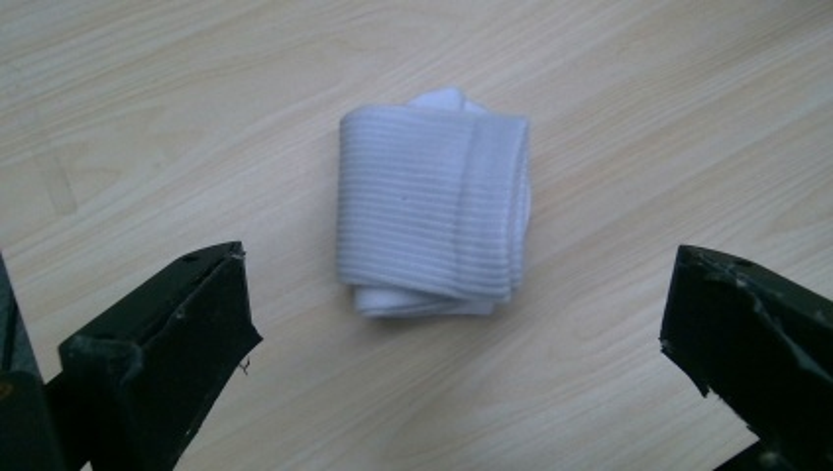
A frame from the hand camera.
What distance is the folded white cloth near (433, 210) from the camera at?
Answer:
The camera is 15.8 centimetres from the folded white cloth near (433, 210).
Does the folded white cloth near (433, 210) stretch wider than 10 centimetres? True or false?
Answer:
false
